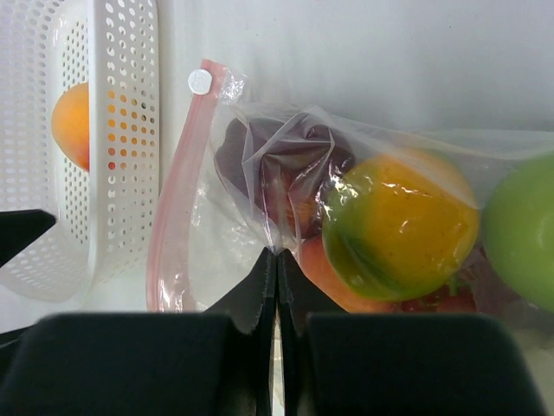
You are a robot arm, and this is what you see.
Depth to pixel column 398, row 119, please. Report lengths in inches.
Roughly 9.0 inches
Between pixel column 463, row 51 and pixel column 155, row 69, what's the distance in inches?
Roughly 10.4 inches
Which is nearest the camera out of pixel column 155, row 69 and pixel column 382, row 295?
Pixel column 382, row 295
